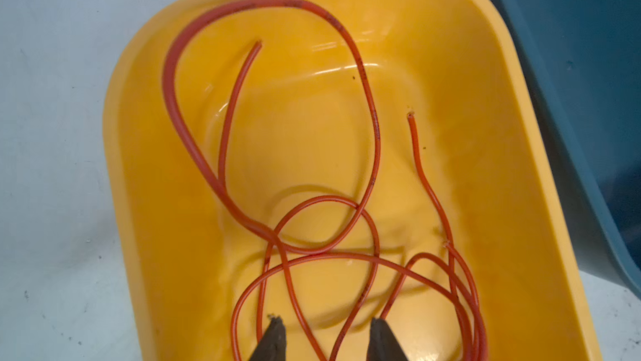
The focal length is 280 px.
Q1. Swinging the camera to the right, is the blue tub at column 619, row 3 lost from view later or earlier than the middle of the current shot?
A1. Later.

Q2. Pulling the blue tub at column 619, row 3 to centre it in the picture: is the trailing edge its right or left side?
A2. Right.

